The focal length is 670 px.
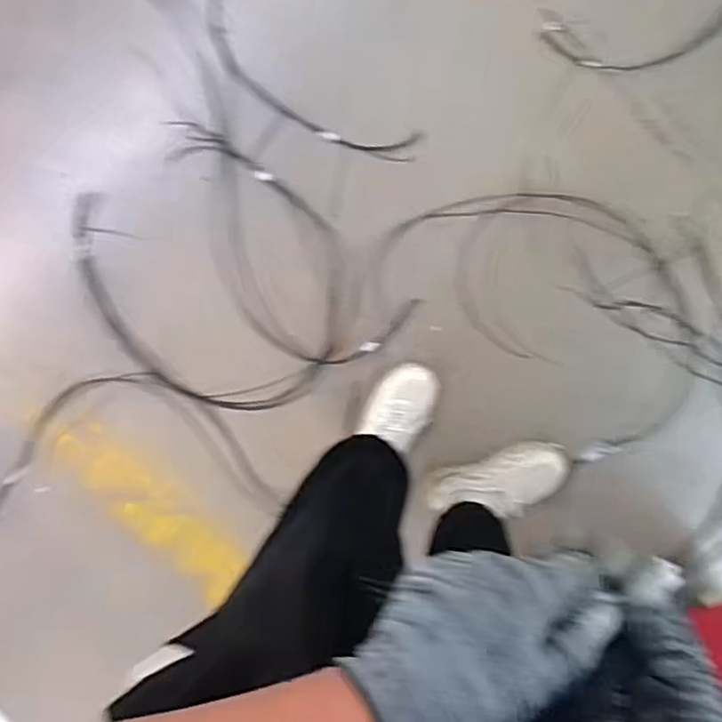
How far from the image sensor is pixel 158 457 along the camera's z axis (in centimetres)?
123.1

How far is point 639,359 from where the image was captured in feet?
3.708

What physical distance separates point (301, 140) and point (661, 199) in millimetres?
595

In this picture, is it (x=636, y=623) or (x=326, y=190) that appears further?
(x=326, y=190)

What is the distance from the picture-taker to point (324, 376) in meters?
1.187

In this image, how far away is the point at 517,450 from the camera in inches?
45.36

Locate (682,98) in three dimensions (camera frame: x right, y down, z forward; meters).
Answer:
(0.496, -0.405, 1.035)

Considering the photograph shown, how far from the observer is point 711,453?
1127 millimetres

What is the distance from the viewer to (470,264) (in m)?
1.143

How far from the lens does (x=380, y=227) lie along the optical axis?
3.782ft

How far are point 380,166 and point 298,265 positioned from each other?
220mm

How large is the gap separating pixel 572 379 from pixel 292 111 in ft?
2.156

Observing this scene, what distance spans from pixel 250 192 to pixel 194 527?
608mm

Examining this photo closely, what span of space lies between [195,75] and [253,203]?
23.3 centimetres

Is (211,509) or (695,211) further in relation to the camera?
(211,509)

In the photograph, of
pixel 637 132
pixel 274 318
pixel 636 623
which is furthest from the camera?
pixel 274 318

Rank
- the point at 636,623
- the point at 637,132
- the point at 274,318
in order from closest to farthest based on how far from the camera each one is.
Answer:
the point at 636,623 < the point at 637,132 < the point at 274,318

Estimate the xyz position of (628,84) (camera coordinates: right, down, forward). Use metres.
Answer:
(0.414, -0.428, 1.040)

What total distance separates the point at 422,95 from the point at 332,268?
320 millimetres

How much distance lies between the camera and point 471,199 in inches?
44.22

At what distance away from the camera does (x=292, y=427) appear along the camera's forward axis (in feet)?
3.943

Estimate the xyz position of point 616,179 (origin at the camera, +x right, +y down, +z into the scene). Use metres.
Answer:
(0.411, -0.293, 1.080)

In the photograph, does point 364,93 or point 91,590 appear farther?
point 91,590
